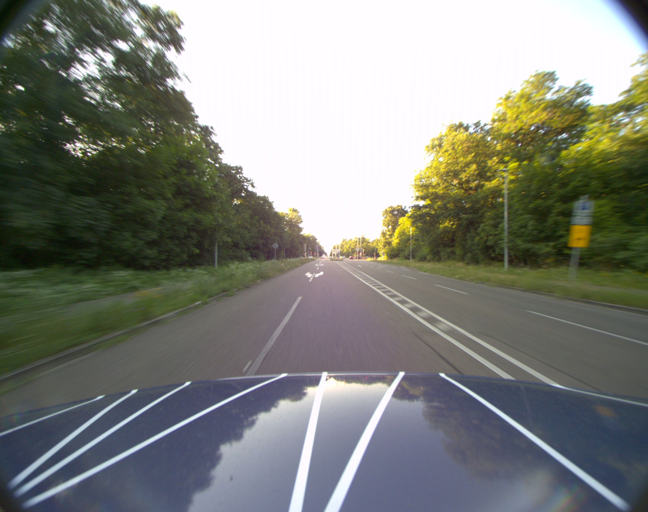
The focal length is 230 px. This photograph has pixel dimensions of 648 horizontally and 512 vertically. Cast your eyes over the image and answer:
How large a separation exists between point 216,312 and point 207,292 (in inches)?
63.3

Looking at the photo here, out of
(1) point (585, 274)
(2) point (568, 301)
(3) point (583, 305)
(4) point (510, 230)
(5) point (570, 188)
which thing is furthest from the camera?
(4) point (510, 230)

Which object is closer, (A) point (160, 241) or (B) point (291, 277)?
(A) point (160, 241)

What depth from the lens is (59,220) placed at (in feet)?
27.2

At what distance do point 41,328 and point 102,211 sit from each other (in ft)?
30.6

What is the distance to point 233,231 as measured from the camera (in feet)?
86.9

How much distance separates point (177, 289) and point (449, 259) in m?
38.3

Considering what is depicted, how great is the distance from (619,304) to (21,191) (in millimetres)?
20953

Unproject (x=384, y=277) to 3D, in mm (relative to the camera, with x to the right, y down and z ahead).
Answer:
(4407, 1376, 16838)

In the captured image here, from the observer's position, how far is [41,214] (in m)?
7.89

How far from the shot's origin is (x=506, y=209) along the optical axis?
20340mm

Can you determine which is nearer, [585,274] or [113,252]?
[113,252]

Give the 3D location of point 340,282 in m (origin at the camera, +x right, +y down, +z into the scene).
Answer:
(0.88, 1.41, 13.56)

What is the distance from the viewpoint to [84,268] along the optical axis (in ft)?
34.7

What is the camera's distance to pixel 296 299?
878cm

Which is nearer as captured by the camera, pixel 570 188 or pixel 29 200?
pixel 29 200

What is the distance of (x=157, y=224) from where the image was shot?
512 inches

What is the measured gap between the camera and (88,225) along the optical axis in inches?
331

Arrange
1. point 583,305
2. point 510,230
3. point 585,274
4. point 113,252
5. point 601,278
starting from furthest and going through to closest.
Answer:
point 510,230 → point 585,274 → point 601,278 → point 113,252 → point 583,305

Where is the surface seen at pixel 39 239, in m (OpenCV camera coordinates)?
(-10.21, -0.68, 8.14)

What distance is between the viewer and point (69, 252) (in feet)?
30.9

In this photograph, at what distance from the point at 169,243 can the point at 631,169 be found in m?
30.0

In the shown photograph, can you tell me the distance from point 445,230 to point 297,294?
41.0 meters
